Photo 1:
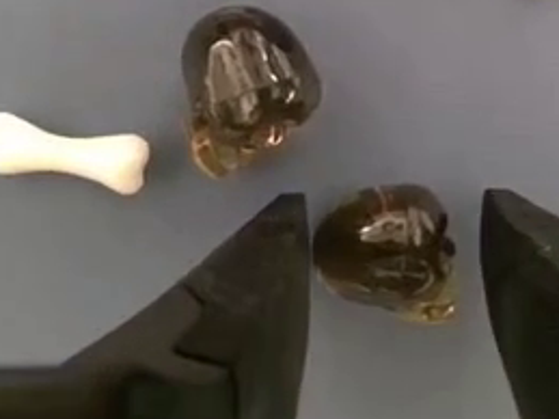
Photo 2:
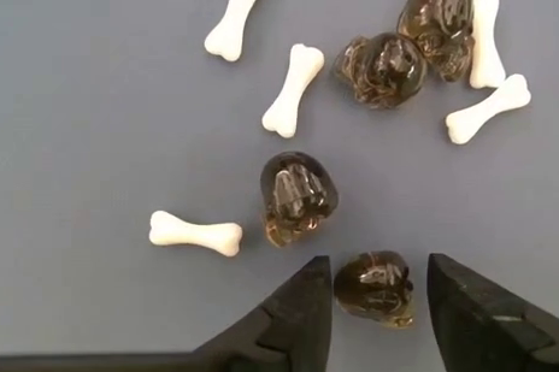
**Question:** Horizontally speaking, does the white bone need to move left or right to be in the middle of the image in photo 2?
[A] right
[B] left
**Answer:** [A]

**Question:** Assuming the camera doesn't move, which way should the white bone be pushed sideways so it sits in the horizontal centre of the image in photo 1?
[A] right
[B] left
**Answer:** [A]

